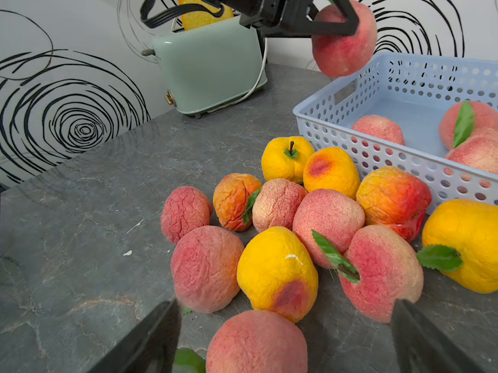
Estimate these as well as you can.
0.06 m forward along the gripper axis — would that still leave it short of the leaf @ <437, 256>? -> yep
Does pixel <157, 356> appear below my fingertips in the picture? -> yep
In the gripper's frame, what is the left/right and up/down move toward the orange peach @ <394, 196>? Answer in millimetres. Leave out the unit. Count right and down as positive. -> 100, 44
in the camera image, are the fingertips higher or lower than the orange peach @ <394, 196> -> lower
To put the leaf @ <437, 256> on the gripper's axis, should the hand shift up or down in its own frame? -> down
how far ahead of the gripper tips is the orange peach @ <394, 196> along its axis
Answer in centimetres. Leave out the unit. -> 14.2
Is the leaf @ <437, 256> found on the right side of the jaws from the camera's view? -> yep
